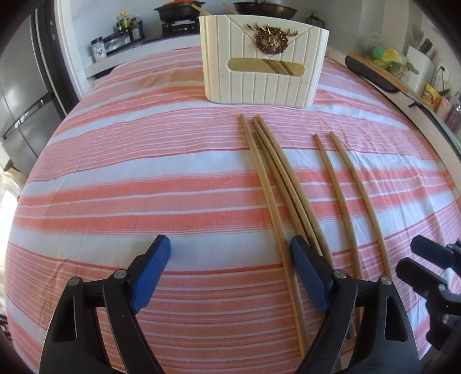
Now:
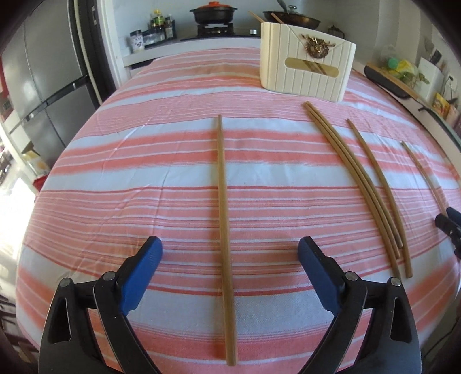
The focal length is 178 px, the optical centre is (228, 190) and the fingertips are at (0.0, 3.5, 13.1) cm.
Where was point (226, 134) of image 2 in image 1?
[136, 188]
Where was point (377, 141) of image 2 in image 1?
[354, 165]
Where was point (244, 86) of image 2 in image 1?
[183, 101]
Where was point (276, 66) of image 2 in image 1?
[217, 71]
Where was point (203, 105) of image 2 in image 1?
[128, 138]
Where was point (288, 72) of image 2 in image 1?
[234, 77]
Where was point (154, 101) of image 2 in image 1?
[88, 134]
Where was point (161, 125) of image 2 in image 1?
[85, 173]
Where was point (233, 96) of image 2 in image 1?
[163, 121]
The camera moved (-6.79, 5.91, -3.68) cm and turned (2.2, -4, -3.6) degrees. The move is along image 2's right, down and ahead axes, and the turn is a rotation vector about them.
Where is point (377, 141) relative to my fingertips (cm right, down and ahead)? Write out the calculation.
Same point in image 1: (354, 165)
Lens distortion: too large to triangulate
Estimated depth ~ 18.9 cm
Right of the camera ~ 22.0 cm
Down from the camera ~ -7.2 cm
From the fingertips = (right, down, depth) - fingertips = (22.0, -7.2, 18.9) - (0.0, 3.5, 13.1) = (22.0, -10.7, 5.8) cm
Between the fingers? no
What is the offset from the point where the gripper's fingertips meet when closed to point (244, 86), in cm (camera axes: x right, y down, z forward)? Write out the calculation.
Same point in image 1: (183, 101)
Lens distortion: too large to triangulate
Estimated depth ~ 27.3 cm
Right of the camera ~ 2.7 cm
Down from the camera ~ -18.2 cm
From the fingertips = (right, down, depth) - fingertips = (2.7, -18.2, 27.3) - (0.0, 3.5, 13.1) = (2.7, -21.7, 14.2) cm
Between the fingers? no
